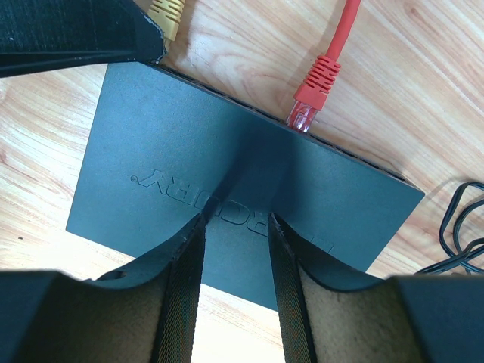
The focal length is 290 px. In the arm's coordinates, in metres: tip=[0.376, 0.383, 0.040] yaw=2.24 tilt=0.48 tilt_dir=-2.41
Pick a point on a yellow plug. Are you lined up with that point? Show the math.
Yellow plug: pixel (165, 11)
Where the gripper would land: (236, 219)
Gap right in the picture ≈ -0.030 m
Gap up in the picture ≈ 0.095 m
Picture right, in the arm's axes = (cos(yaw), sin(yaw)) = (cos(2.24), sin(2.24)) = (-0.620, 0.784)
Picture up, in the arm's axes = (-sin(yaw), cos(yaw)) = (-0.784, -0.620)
Move = gap right × picture right + gap up × picture up = -0.030 × (-0.620, 0.784) + 0.095 × (-0.784, -0.620) = (-0.056, -0.082) m
Target = tip + move = (0.376, 0.383) + (-0.056, -0.082) = (0.320, 0.301) m
Distance to move = √((-0.056)² + (-0.082)²) = 0.099 m
Lined up (within 0.02 m)? 0.099 ≥ 0.02, so no
